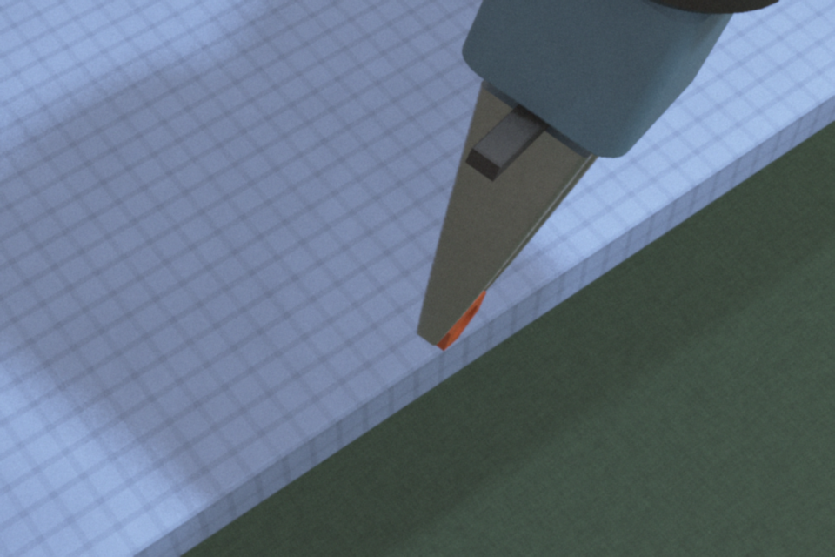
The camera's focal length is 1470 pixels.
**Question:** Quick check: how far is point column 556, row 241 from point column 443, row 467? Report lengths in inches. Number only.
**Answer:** 33

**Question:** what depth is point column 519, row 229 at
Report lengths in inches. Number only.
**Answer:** 15

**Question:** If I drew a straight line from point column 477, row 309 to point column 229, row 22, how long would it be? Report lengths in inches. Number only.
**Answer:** 12

